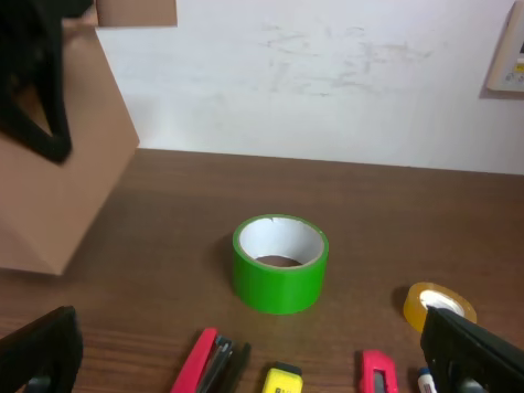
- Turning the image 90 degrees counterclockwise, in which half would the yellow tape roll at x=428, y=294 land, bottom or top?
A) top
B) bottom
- A) top
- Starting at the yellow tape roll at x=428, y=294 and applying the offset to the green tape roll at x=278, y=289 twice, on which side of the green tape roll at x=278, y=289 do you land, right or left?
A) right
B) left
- B) left
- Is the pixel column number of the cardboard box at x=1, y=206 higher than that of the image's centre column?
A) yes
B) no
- B) no
